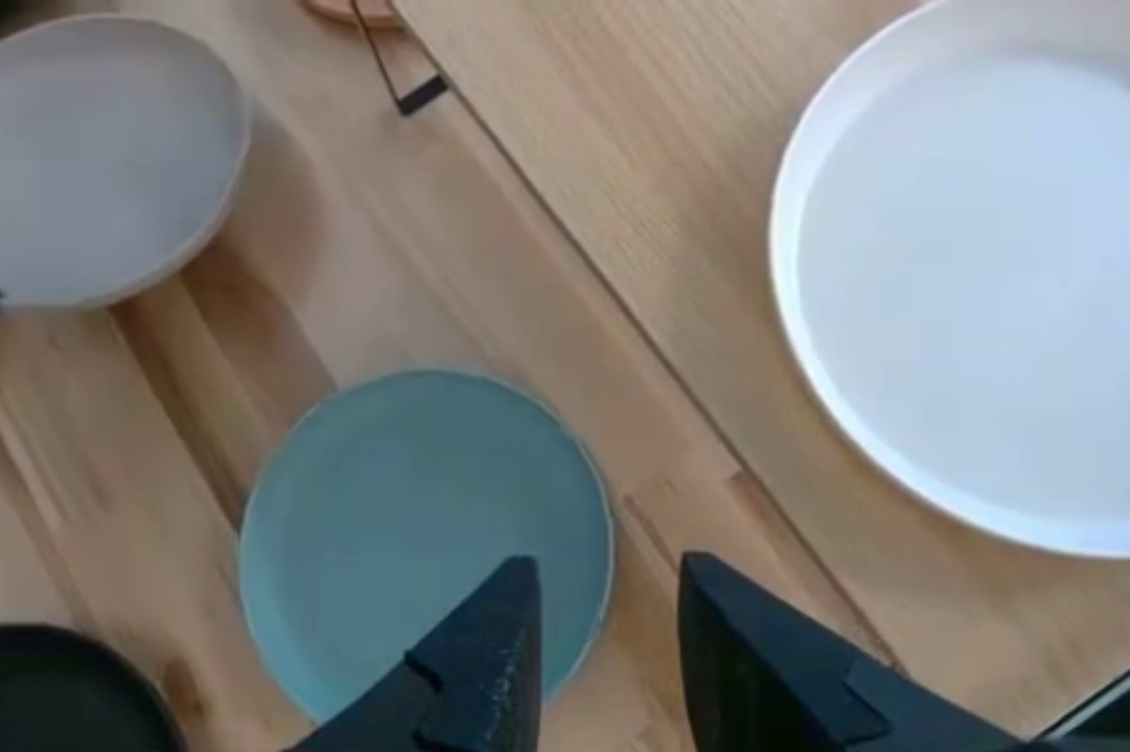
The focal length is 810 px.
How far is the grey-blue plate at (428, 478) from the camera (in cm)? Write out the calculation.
Real size ≈ 18.7 cm
Edge pixels: (240, 559), (607, 519)
Size in pixels = √((607 - 240)² + (559 - 519)²) = 369 px
Depth = focal length · real size / size in pixels = 810 · 18.7 / 369 = 41.0 cm
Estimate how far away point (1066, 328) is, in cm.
25.1
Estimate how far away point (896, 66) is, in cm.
25.9
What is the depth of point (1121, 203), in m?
0.254
